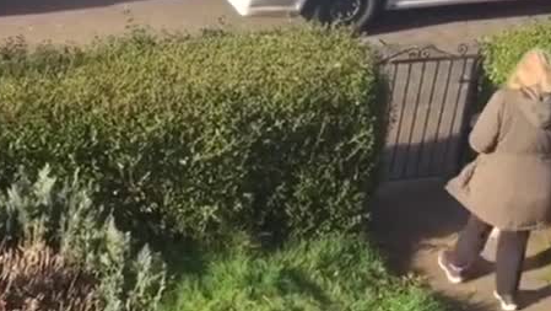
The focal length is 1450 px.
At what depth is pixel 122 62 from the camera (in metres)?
7.57

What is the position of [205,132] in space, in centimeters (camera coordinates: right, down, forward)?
(-35, -12, 716)

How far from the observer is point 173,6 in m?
12.7

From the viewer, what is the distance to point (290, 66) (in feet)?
24.7

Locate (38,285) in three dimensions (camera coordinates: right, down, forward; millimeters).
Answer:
(-1062, 584, 6524)

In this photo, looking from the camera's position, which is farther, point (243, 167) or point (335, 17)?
point (335, 17)

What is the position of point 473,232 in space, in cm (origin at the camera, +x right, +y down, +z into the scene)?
(106, 42, 775)

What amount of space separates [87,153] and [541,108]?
2245 mm

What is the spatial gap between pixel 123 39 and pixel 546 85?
2.34 metres

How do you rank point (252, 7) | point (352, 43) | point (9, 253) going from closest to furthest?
point (9, 253), point (352, 43), point (252, 7)

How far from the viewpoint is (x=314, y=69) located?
751 centimetres

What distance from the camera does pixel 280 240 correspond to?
778cm

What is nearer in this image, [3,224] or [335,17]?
[3,224]

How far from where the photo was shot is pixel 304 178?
759 cm

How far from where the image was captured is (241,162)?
731 centimetres

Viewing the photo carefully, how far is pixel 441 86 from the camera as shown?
1076 cm

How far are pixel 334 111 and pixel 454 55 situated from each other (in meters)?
1.51

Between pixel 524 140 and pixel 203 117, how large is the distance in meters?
1.62

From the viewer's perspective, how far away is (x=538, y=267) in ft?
26.8

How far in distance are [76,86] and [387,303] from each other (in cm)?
189

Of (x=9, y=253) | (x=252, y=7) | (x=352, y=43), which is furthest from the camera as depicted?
(x=252, y=7)

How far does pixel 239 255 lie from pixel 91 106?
1.13 meters
